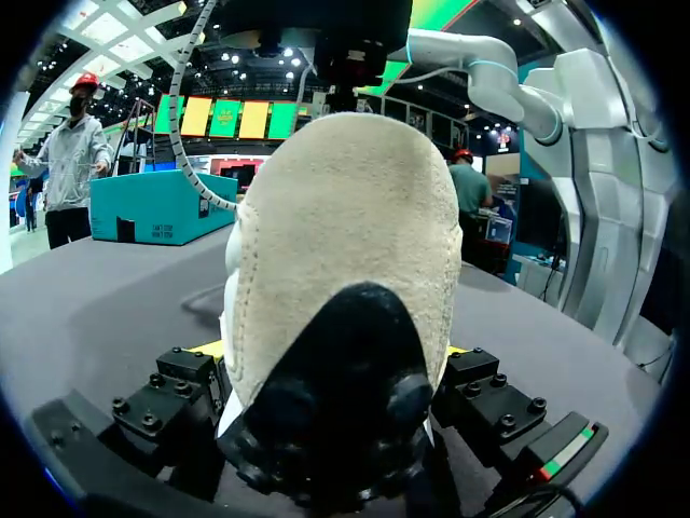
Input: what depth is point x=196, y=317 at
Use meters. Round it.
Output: Somewhere near 0.16 m.
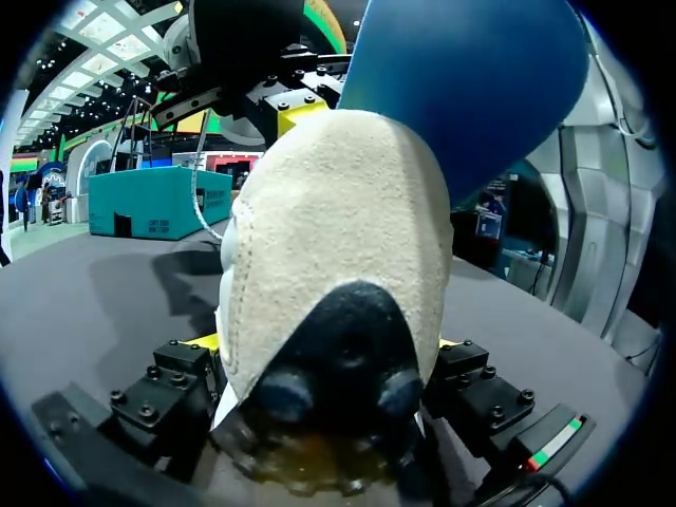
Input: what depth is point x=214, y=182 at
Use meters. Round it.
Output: Somewhere near 0.51 m.
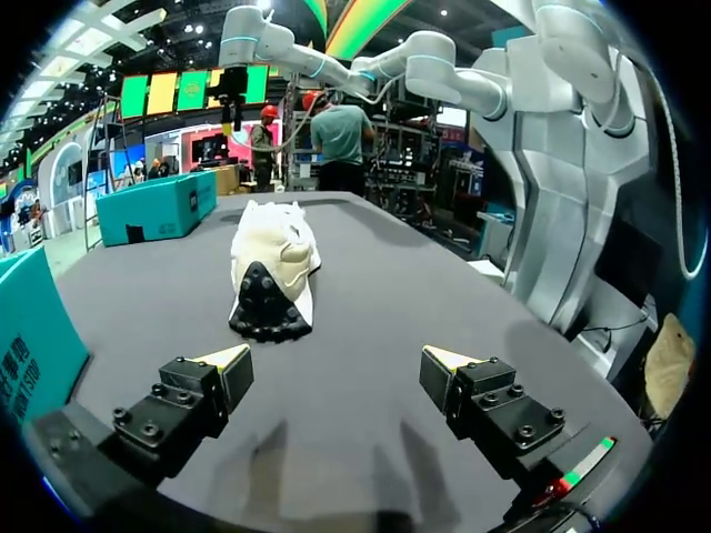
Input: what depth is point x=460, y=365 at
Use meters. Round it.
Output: Somewhere near 0.08 m.
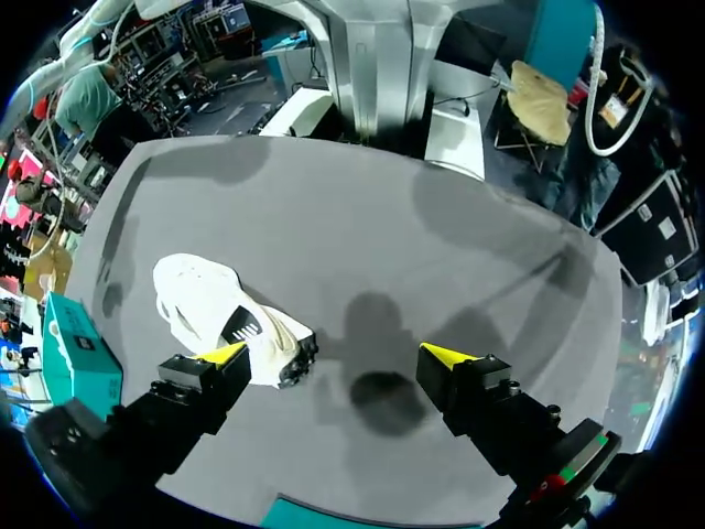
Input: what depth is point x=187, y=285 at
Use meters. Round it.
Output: Somewhere near 0.25 m.
